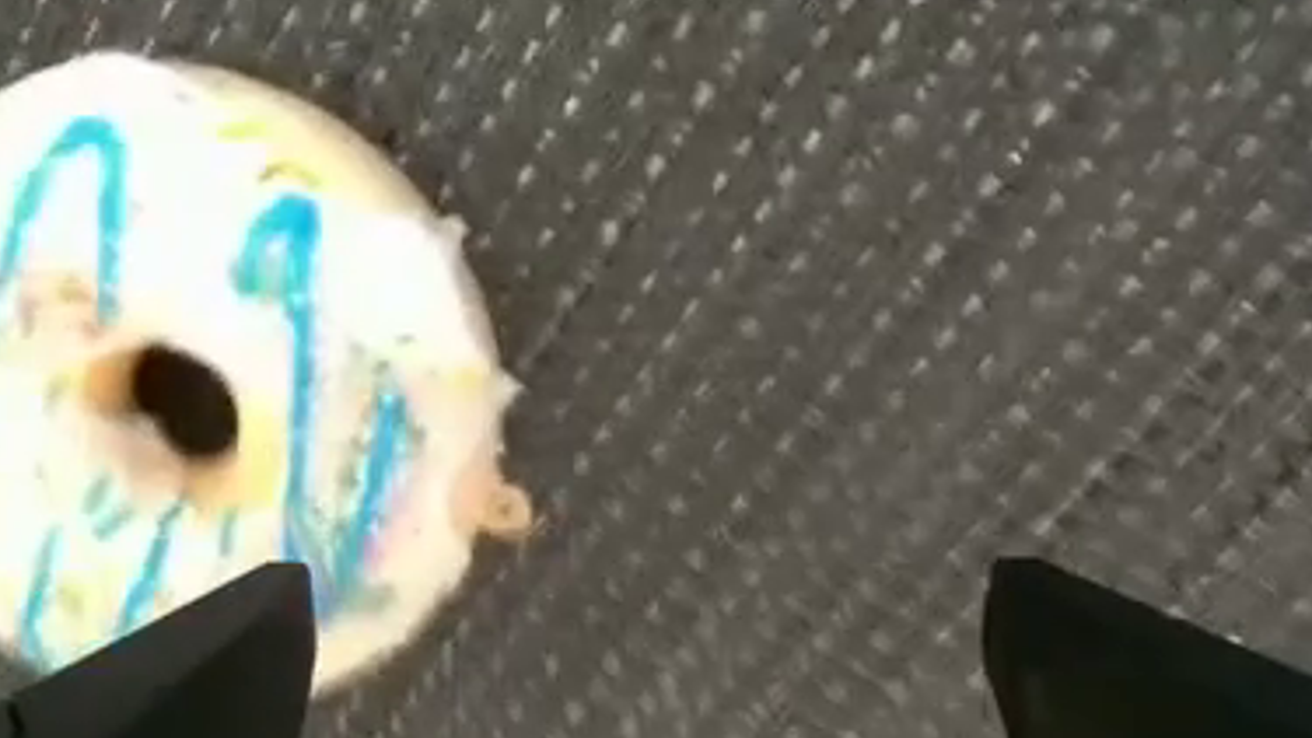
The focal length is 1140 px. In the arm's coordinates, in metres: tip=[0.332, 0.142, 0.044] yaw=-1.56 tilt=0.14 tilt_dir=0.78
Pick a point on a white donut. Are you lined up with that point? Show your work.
White donut: pixel (152, 271)
Spot straight below the gripper: (663, 477)
Error right in the picture ≈ -0.057 m
Error up in the picture ≈ 0.032 m
Picture right, in the arm's axes = (cos(yaw), sin(yaw)) = (cos(-1.56), sin(-1.56)) = (0.011, -1.000)
Picture up, in the arm's axes = (-sin(yaw), cos(yaw)) = (1.000, 0.011)
Move = error right × picture right + error up × picture up = -0.057 × (0.011, -1.000) + 0.032 × (1.000, 0.011) = (0.031, 0.057) m
Goal = tip + move = (0.332, 0.142) + (0.031, 0.057) = (0.363, 0.199) m
Length of the move = √(0.031² + 0.057²) = 0.065 m
Lined up (within 0.02 m)? 0.065 ≥ 0.02, so no
